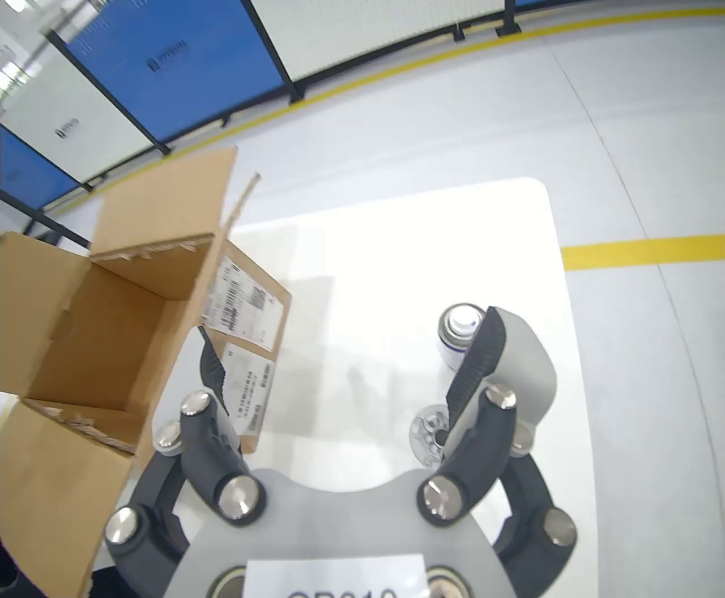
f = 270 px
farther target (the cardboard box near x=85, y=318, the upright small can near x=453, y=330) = the cardboard box
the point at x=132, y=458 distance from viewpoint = 221mm
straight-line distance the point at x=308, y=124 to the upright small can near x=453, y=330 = 2032mm
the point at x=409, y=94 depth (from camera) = 1617mm
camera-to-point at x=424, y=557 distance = 48mm
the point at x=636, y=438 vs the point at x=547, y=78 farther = the point at x=547, y=78
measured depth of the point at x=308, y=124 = 1821mm
